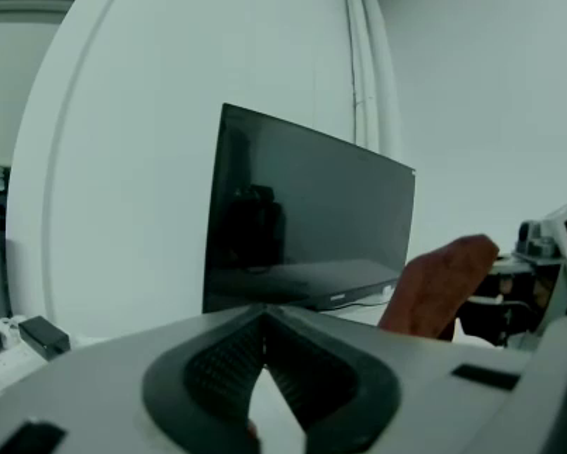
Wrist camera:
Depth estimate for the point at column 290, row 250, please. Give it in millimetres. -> I'd estimate 402mm.
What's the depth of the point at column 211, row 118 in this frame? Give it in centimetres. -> It's roughly 51.1cm from the lens.
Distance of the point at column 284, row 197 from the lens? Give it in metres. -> The depth is 0.377m.
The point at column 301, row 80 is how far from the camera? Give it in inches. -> It's 26.6in away.
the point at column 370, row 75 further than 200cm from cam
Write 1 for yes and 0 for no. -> 0
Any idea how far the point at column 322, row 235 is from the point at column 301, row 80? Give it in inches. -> They're about 23.8in apart.
